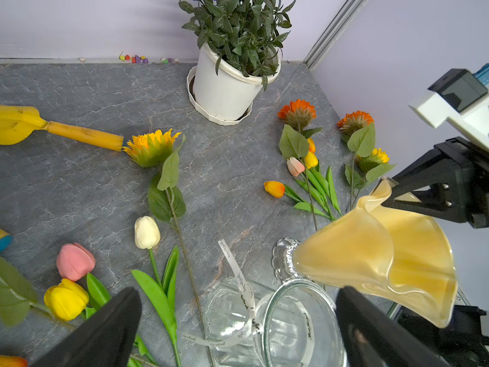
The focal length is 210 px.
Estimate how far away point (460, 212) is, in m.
0.200
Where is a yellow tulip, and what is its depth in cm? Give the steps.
Location: (65, 297)
Edges: (53, 286), (80, 313)
Span in pixels = √((80 - 53)² + (313 - 286)²) = 38 px
True span ≈ 4.3 cm
Depth = focal length · true span / span in pixels = 210 · 4.3 / 38 = 23.8 cm
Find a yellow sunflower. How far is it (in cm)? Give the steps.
Location: (149, 150)
Edges: (149, 133), (157, 164)
Span in pixels = √((157 - 149)² + (164 - 133)²) = 32 px
True span ≈ 4.9 cm
Depth = focal length · true span / span in pixels = 210 · 4.9 / 32 = 32.2 cm
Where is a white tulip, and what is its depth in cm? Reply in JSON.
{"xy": [147, 235], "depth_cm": 29.8}
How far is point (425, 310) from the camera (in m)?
0.206
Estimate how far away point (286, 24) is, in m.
0.364
